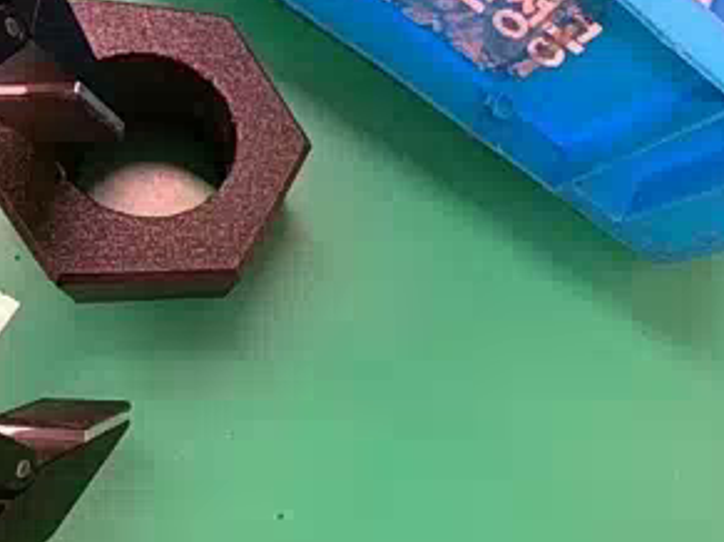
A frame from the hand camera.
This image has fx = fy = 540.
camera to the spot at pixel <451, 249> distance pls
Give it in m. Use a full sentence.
The spot at pixel <451, 249> lies at roughly 0.242 meters from the camera.
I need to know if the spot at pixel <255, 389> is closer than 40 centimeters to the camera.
yes
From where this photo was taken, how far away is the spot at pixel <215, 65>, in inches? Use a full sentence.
The spot at pixel <215, 65> appears at a camera distance of 6.8 inches.
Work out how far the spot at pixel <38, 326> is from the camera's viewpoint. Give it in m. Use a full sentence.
The spot at pixel <38, 326> is at a depth of 0.182 meters.
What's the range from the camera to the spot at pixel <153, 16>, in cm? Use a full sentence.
The spot at pixel <153, 16> is at a depth of 16.9 centimeters.
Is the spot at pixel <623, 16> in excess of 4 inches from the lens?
yes
